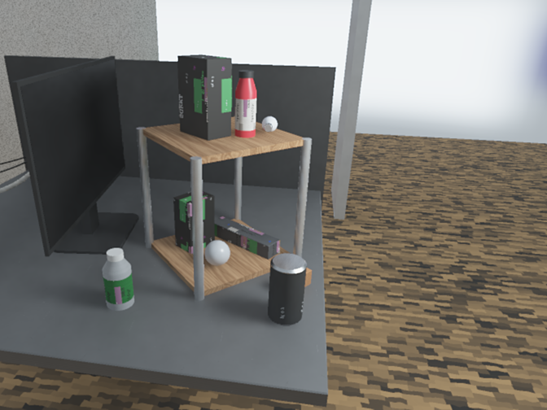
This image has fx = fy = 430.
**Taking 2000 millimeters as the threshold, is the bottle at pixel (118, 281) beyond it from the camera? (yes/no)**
No

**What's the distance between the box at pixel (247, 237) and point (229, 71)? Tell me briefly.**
approx 385 millimeters

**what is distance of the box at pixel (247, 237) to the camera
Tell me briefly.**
It's about 1014 millimeters away.

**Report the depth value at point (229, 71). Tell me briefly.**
Its depth is about 838 millimeters.

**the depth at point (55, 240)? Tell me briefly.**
Close to 838 millimeters.

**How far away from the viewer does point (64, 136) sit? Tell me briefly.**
The depth is 865 millimeters.

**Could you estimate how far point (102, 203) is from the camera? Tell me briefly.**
1265 millimeters, roughly.

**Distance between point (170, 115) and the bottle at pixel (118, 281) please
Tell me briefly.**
About 745 millimeters.

